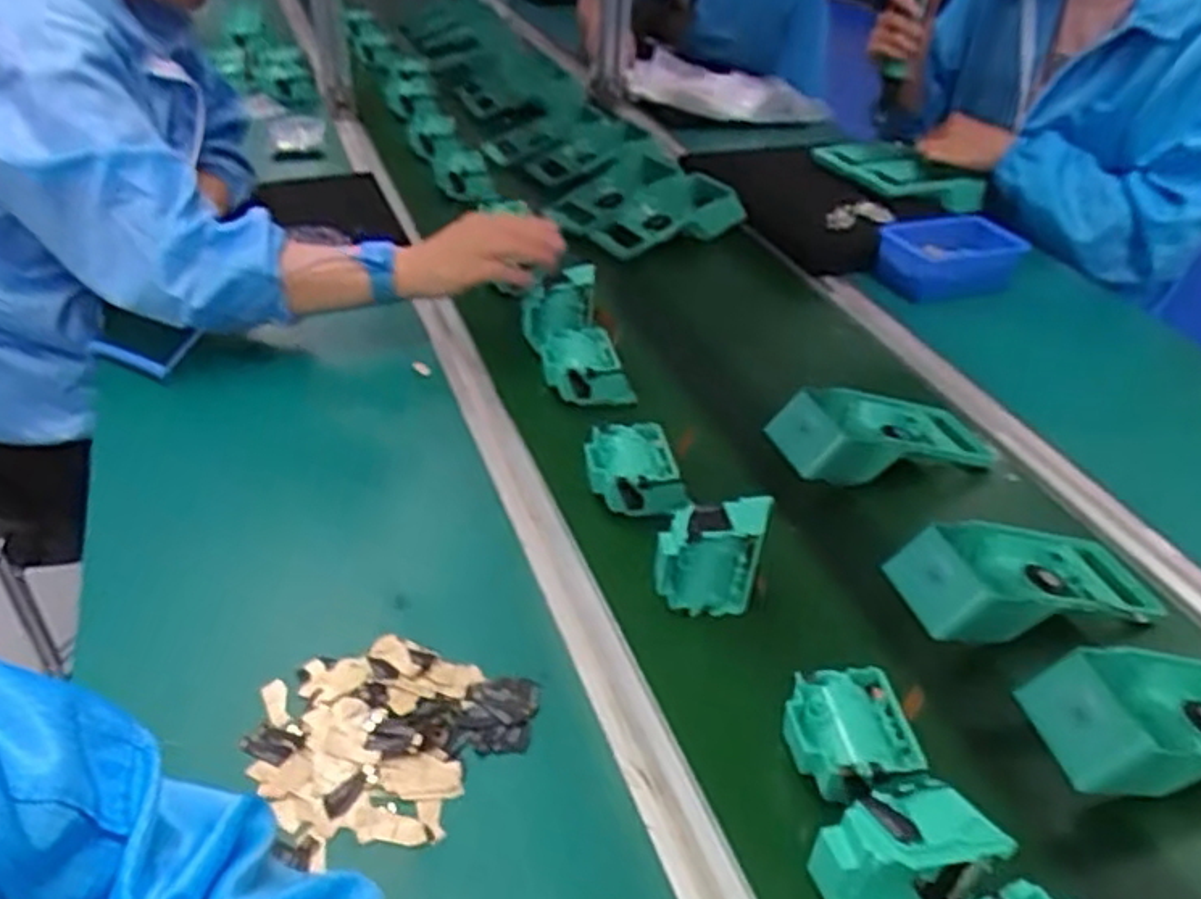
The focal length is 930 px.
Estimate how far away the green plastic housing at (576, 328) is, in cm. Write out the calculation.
Edge pixels: (564, 268), (609, 408)
True size ≈ 13.5 cm
Size in pixels = sqrt((609 - 564)^2 + (408 - 268)^2) = 147 px
Distance from the camera = focal length * true size / size in pixels = 930 * 13.5 / 147 = 85.4 cm
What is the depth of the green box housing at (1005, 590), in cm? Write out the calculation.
Edge pixels: (888, 581), (1141, 583)
True size ≈ 17.8 cm
Size in pixels = sqrt((1141 - 888)^2 + (583 - 581)^2) = 253 px
Distance from the camera = focal length * true size / size in pixels = 930 * 17.8 / 253 = 65.4 cm
